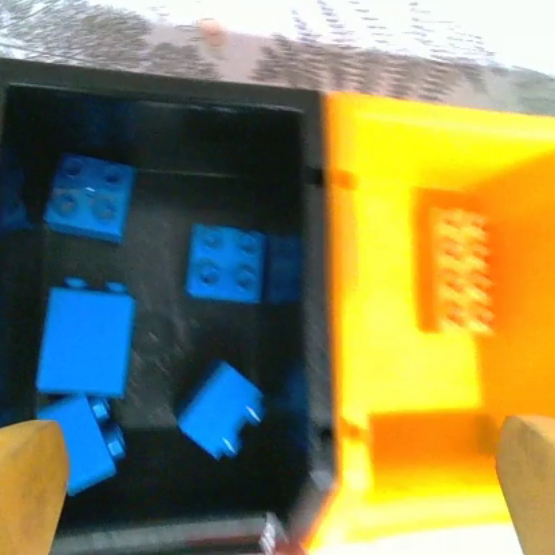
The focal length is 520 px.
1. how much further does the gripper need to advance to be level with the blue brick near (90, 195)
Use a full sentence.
Projected onto the approach axis, the distance from the fingertips to the blue brick near (90, 195) comes to 14.1 centimetres.
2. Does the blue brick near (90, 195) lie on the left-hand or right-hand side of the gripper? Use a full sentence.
Relative to the gripper, the blue brick near (90, 195) is on the left.
